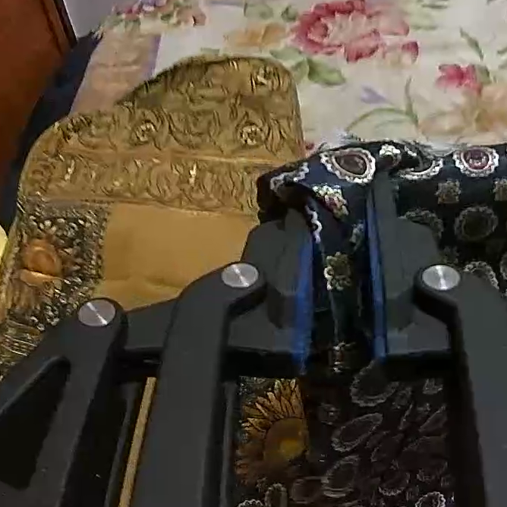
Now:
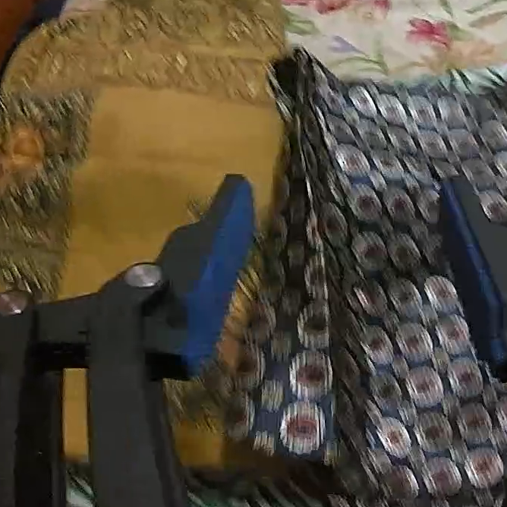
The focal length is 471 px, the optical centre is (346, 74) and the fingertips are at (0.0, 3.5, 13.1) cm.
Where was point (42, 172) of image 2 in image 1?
[59, 290]
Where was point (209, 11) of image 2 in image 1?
[219, 112]
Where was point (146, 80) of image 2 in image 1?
[157, 194]
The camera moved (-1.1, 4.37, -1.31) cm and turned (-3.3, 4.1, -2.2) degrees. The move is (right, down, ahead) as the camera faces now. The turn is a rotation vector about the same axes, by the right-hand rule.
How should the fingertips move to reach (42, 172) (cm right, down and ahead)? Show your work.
Same point in image 1: (59, 290)
Lens distortion: too large to triangulate
Estimated depth ≈ 19.5 cm
Right of the camera ≈ -15.2 cm
Down from the camera ≈ 4.9 cm
Offset = (right, down, depth) - fingertips = (-15.2, 4.9, 19.5) - (0.0, 3.5, 13.1) = (-15.2, 1.4, 6.4) cm
Between the fingers? no
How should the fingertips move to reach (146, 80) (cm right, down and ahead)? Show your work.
Same point in image 1: (157, 194)
Lens distortion: too large to triangulate
Estimated depth ≈ 24.2 cm
Right of the camera ≈ -11.0 cm
Down from the camera ≈ 0.3 cm
Offset = (right, down, depth) - fingertips = (-11.0, 0.3, 24.2) - (0.0, 3.5, 13.1) = (-11.0, -3.2, 11.1) cm
Between the fingers? no
